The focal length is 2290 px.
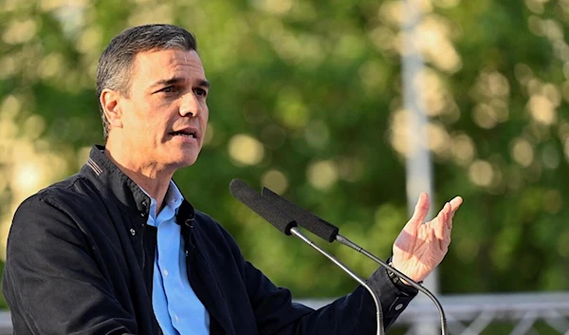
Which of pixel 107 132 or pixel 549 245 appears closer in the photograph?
pixel 107 132

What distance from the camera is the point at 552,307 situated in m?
12.5

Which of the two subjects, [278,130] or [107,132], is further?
[278,130]

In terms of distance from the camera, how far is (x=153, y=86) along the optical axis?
6.00 metres

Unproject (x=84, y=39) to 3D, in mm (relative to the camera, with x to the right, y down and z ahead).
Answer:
(-1926, -1235, 22109)

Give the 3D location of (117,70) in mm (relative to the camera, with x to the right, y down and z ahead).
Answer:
(-448, -259, 6129)

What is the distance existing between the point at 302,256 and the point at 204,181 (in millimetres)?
1188

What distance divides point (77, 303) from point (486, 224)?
1677cm

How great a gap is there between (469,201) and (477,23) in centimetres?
170

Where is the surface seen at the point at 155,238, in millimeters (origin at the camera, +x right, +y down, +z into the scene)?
(-345, 189, 6102)

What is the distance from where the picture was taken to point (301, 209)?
18.8ft

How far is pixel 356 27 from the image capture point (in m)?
22.7

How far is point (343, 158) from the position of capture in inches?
895

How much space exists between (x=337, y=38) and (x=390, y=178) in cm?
165

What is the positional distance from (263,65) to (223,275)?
15307 millimetres

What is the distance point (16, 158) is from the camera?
2223 cm

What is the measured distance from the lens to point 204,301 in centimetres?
615

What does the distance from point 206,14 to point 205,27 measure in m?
0.20

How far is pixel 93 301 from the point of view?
17.2 feet

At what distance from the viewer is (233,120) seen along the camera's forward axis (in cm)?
2169

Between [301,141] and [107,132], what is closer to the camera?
[107,132]
